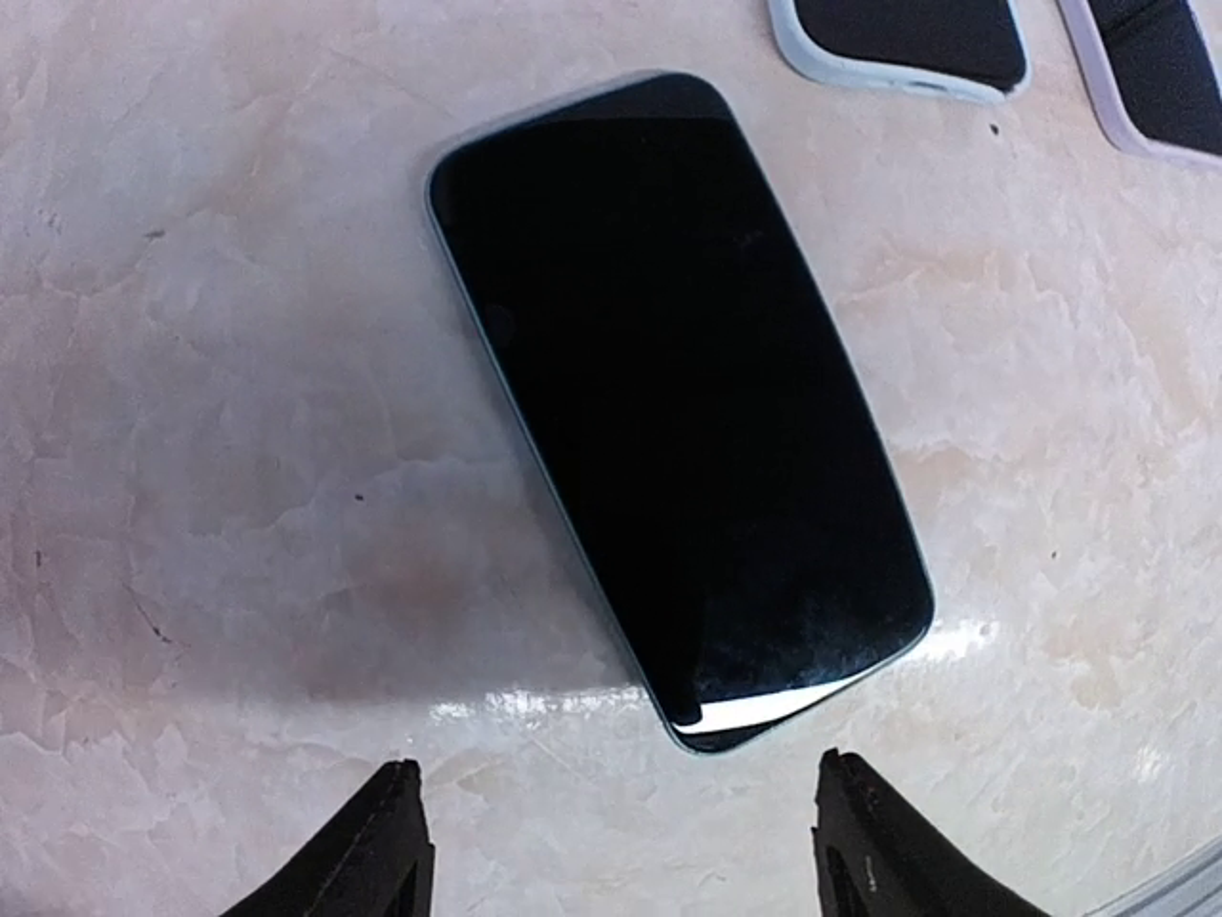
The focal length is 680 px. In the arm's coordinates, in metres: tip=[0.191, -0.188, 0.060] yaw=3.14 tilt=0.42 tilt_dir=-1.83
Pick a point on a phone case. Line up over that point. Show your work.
Phone case: at (808, 58)
Spot straight below the gripper: (593, 670)
Offset right in the image ≈ 0.054 m
Offset up in the image ≈ 0.142 m
Image right, in the arm's axes = (cos(yaw), sin(yaw)) = (cos(3.14), sin(3.14)) = (-1.000, 0.002)
Image up, in the arm's axes = (-sin(yaw), cos(yaw)) = (-0.002, -1.000)
Move = offset right · image right + offset up · image up = 0.054 · (-1.000, 0.002) + 0.142 · (-0.002, -1.000) = (-0.054, -0.142) m
Target = tip + move = (0.191, -0.188) + (-0.054, -0.142) = (0.137, -0.330) m
Distance to move = √((-0.054)² + (-0.142)²) = 0.152 m
Lined up to begin with (within 0.02 m)? 0.152 ≥ 0.02, so no
